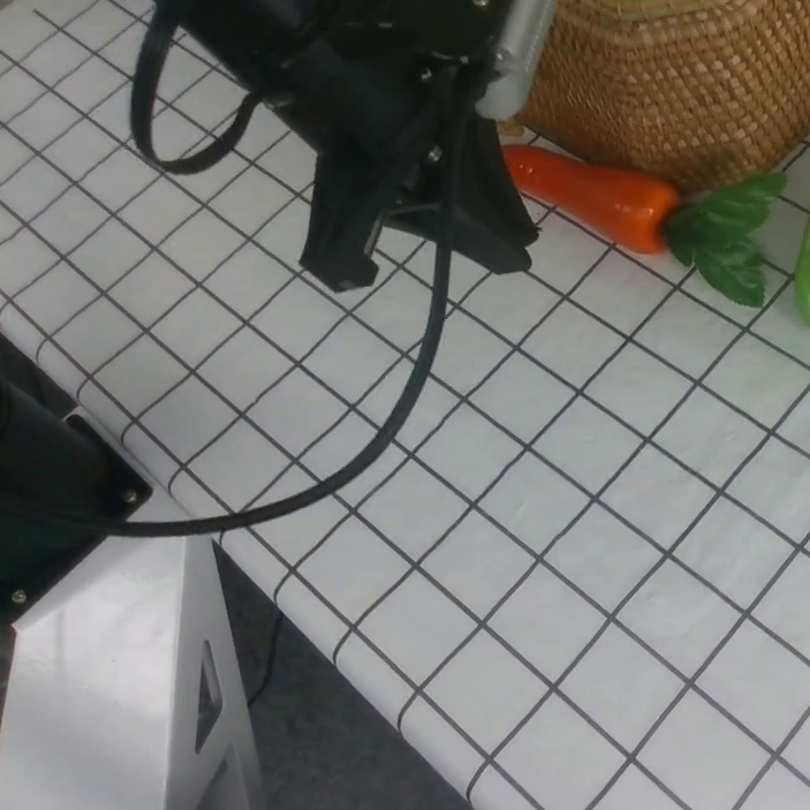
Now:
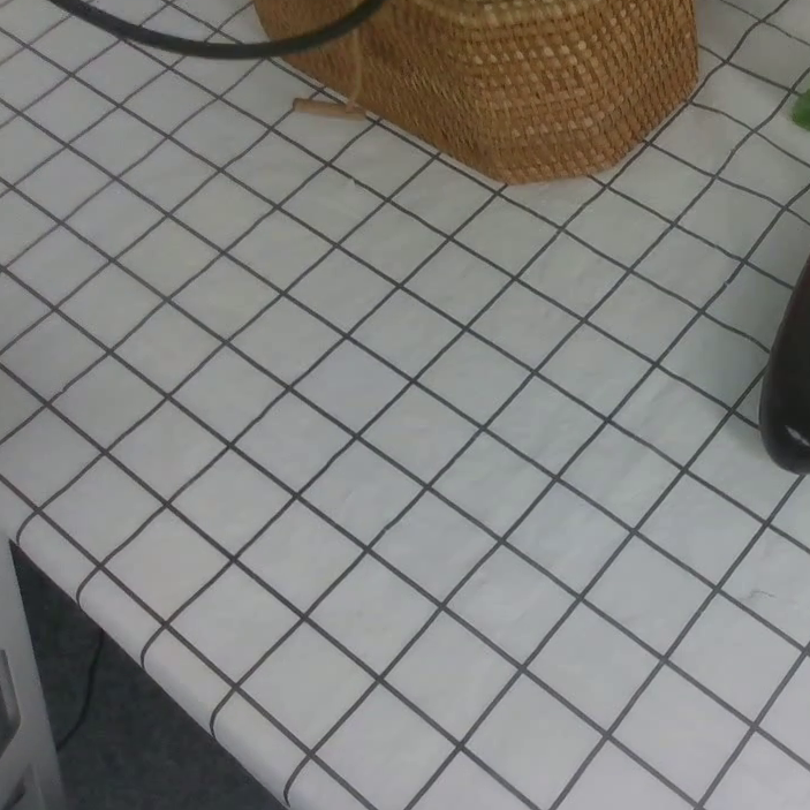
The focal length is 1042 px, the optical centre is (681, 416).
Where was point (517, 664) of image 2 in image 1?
[685, 678]
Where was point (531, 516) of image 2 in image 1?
[696, 530]
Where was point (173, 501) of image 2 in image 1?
[359, 508]
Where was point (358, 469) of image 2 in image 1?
[530, 480]
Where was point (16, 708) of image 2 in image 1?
[219, 691]
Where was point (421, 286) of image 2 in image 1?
[585, 296]
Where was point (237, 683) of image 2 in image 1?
[420, 687]
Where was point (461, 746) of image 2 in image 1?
[632, 758]
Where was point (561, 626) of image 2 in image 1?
[728, 642]
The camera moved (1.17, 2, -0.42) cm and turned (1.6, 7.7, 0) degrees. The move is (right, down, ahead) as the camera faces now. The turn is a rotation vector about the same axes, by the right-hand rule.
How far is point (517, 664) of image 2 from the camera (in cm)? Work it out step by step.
In image 1: (685, 678)
Lens distortion: small
Without the rotation = (685, 678) rotated by (-1.6, -7.7, 0) degrees = (544, 712)
Disparity in y = 712 − 664 = 48 px
Pixels from centre = 712 − 416 = 296 px
Depth = (focal length × move down − pixels from centre × move ahead) / disparity = (1042 × 2 − 296 × (-0.42)) / 48 = (2084 − (-124.32)) / 48 = 2208.32 / 48 = 46.0 cm
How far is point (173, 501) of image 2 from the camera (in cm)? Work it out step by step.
In image 1: (359, 508)
Lens distortion: small
Without the rotation = (359, 508) rotated by (-1.6, -7.7, 0) degrees = (197, 543)
Disparity in y = 543 − 501 = 42 px
Pixels from centre = 543 − 416 = 127 px
Depth = (focal length × move down − pixels from centre × move ahead) / disparity = (1042 × 2 − 127 × (-0.42)) / 42 = (2084 − (-53.34)) / 42 = 2137.34 / 42 = 50.9 cm
